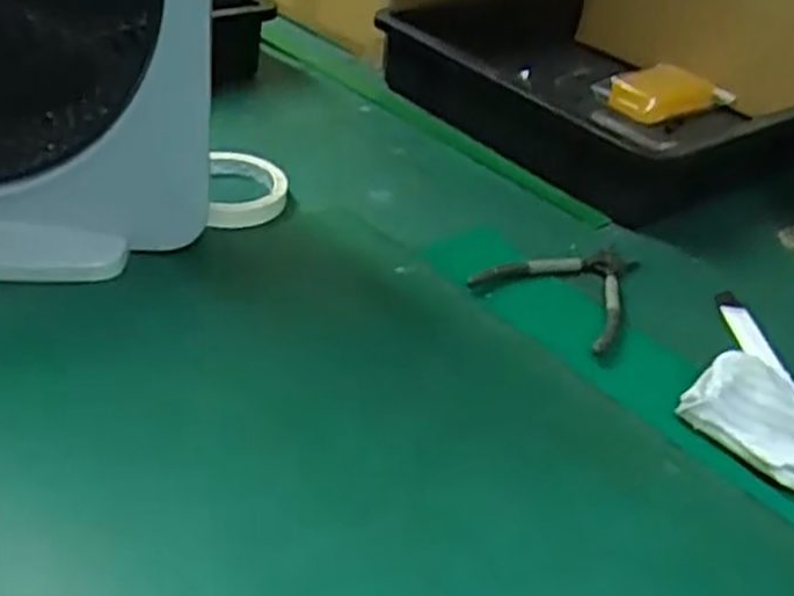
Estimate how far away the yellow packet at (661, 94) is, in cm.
98.1
